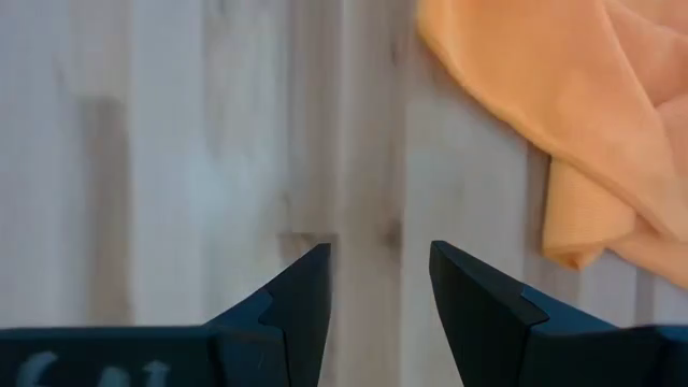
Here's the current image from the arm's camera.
**Gripper needs to go left or right to reach the orange towel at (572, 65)?**
Right

**How far ahead along the tool axis is the orange towel from the TCP in millimeters?**
141 mm

